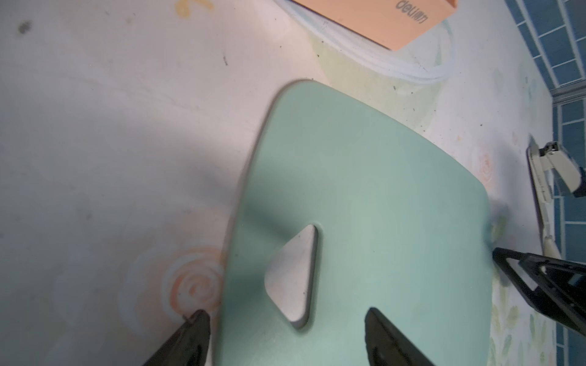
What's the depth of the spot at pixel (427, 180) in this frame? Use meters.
Maybe 0.193 m.
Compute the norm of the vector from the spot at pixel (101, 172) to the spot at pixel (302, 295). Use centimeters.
They're about 11.1 cm apart.
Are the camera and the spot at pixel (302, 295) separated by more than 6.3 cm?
yes
